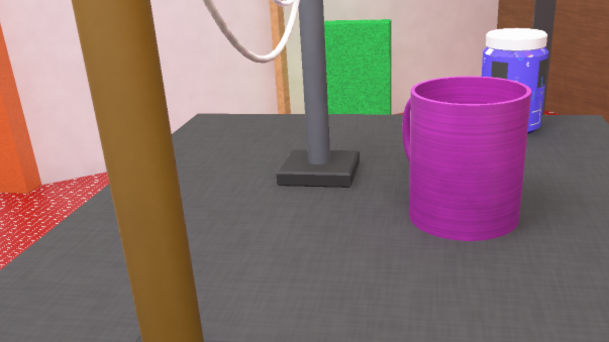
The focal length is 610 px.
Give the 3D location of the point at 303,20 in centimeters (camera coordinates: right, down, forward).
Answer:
(-0.1, -13.2, 54.3)

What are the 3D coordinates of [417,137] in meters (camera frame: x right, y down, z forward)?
(0.086, -0.025, 0.460)

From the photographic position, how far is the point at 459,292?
1.296 ft

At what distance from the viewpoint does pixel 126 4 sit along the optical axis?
0.21m

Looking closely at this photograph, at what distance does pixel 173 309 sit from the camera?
25.3 centimetres

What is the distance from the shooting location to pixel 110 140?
0.23 metres

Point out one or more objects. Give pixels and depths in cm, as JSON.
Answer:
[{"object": "mug", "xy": [466, 155], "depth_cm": 43.5}]

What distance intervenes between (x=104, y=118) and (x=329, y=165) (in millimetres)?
374

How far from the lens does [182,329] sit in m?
0.26

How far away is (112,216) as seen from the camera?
54.2cm

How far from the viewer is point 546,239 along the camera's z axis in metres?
0.45

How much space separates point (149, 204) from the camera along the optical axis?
23.5 cm
